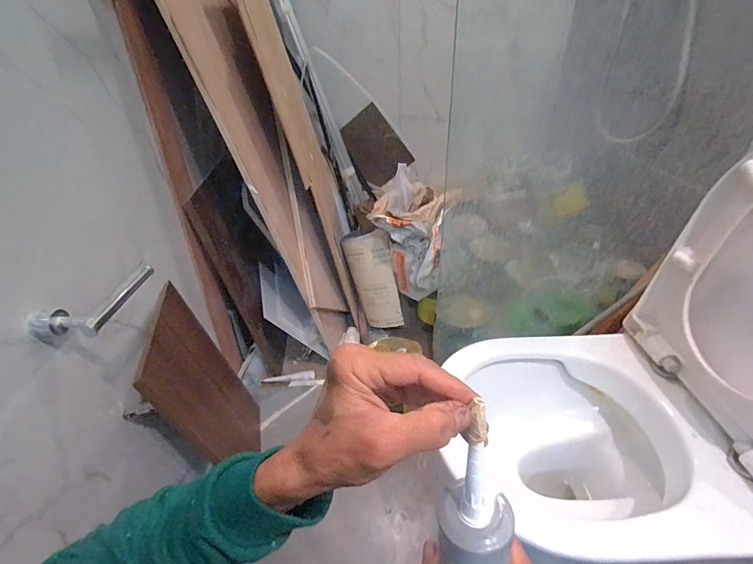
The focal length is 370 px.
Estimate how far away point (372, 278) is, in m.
1.205
